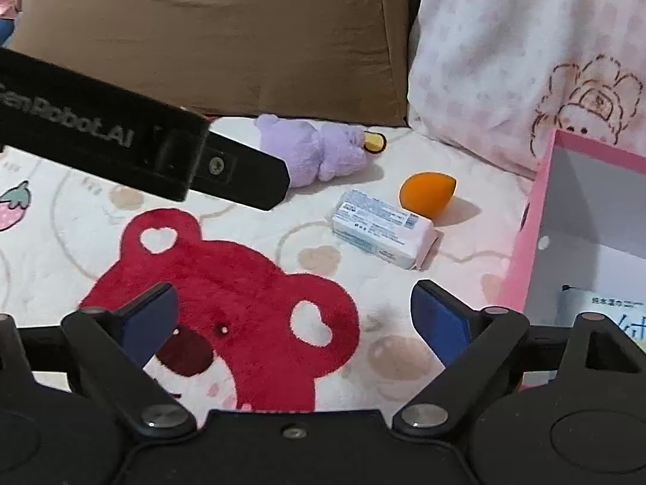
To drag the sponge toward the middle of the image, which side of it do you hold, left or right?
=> Left
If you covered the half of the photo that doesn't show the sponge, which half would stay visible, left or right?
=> Right
